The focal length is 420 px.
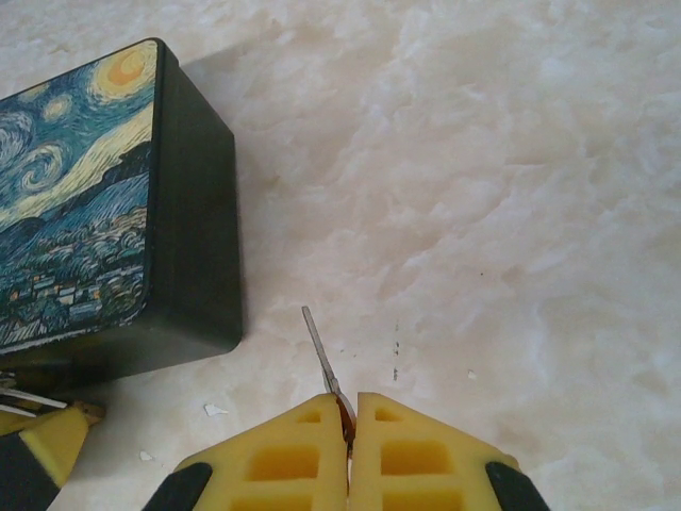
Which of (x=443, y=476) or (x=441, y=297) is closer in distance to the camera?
(x=443, y=476)

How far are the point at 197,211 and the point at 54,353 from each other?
98 mm

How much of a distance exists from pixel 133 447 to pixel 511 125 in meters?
0.310

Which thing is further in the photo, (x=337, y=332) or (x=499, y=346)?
(x=337, y=332)

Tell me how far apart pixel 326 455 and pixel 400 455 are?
14 millimetres

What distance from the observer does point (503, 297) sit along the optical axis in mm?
227

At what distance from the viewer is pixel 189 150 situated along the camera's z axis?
0.782 ft

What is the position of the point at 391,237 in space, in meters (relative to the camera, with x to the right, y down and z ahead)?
(0.031, -0.013, 0.256)

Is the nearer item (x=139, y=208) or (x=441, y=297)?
(x=139, y=208)

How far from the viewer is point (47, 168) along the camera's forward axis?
8.92 inches

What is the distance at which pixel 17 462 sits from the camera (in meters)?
0.192

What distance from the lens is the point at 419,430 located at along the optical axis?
0.074 metres

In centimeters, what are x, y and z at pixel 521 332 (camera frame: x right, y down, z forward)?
(9.5, 3.8, 21.9)

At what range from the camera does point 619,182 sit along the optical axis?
8.98 inches

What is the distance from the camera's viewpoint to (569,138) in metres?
0.244

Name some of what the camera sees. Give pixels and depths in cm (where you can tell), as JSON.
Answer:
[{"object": "key", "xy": [319, 346]}, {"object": "tin", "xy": [192, 213], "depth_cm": 22.6}]

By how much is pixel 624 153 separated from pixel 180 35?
363 millimetres

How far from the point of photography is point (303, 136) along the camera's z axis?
29.9 centimetres
